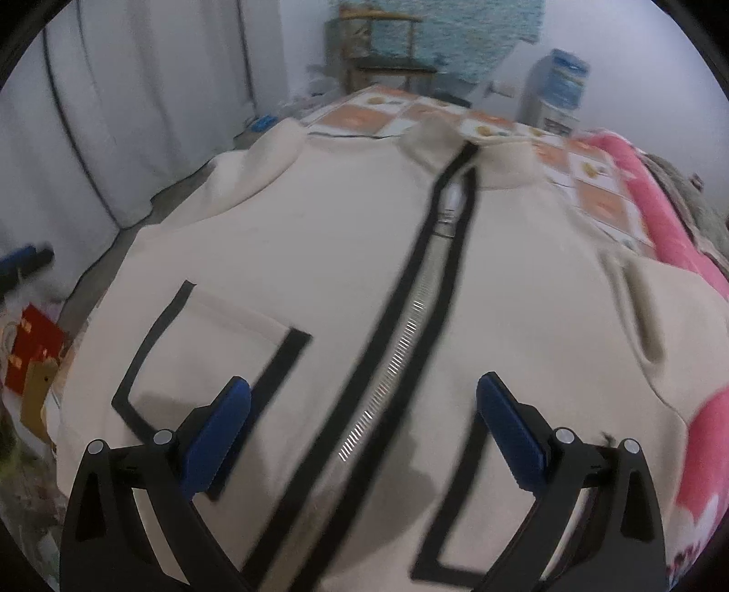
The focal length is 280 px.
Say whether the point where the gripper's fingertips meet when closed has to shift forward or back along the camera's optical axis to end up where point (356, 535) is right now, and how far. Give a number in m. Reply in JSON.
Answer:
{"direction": "back", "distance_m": 0.021}

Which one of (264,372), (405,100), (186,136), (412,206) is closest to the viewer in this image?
(264,372)

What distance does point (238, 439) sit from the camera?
5.38 inches

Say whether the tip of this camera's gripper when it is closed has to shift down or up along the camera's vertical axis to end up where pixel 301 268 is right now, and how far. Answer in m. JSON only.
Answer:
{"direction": "up", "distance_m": 0.060}

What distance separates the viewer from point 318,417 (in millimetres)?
147

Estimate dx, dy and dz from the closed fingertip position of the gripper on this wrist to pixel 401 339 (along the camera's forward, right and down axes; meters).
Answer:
(0.047, 0.024, -0.012)

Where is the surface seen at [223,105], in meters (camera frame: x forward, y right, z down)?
(1.110, -0.752, -1.060)

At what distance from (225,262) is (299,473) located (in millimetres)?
167

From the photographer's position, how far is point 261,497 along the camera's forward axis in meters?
0.117

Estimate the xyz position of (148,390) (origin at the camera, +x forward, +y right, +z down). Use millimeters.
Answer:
(146, -149, 63)

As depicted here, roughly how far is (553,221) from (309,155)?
0.288 meters

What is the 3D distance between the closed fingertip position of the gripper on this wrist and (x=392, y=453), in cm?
5.0

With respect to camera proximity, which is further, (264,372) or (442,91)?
(442,91)

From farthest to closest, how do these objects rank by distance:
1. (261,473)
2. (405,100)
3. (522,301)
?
(405,100) > (522,301) > (261,473)

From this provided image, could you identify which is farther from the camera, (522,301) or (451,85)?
(451,85)

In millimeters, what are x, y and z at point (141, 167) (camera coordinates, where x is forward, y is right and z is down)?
(870, -1000, -607)

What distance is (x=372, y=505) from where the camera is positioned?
119mm

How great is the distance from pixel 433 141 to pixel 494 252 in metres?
0.142

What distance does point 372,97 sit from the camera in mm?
427

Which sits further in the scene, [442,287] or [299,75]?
[299,75]

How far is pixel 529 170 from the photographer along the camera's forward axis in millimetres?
244

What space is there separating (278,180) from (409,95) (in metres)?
0.387

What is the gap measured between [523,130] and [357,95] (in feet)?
1.071

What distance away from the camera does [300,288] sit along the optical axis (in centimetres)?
19.6

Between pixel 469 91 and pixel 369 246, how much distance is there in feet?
6.179

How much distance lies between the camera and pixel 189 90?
2.792 feet

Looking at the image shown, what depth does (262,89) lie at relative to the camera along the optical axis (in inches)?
51.35
